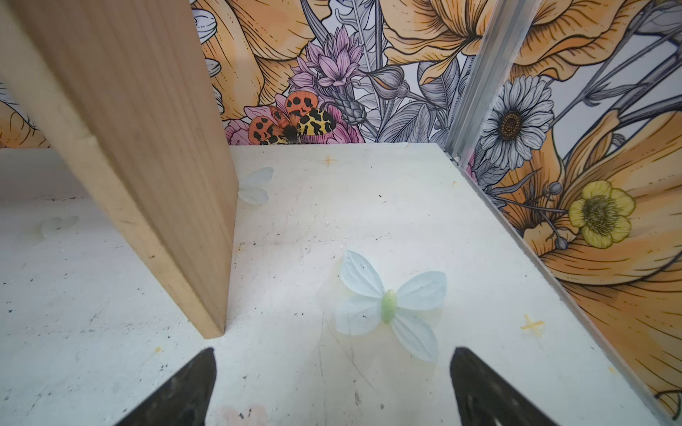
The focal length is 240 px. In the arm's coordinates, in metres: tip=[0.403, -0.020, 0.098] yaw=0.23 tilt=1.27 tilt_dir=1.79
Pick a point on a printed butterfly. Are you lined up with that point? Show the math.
Printed butterfly: pixel (304, 120)
Spot straight below the gripper: (328, 414)
Gap right in the picture ≈ -0.047 m
Gap up in the picture ≈ 0.385 m
Picture right, in the arm's axes = (cos(yaw), sin(yaw)) = (cos(0.23), sin(0.23)) = (0.974, 0.228)
Picture up, in the arm's axes = (-sin(yaw), cos(yaw)) = (-0.228, 0.974)
Move = gap right * picture right + gap up * picture up = -0.047 * (0.974, 0.228) + 0.385 * (-0.228, 0.974) = (-0.134, 0.364) m
Goal = tip + move = (0.403, -0.020) + (-0.134, 0.364) = (0.269, 0.344) m
Length of the move = sqrt((-0.134)^2 + 0.364^2) = 0.388 m
Lined up (within 0.02 m)? 0.388 >= 0.02, so no
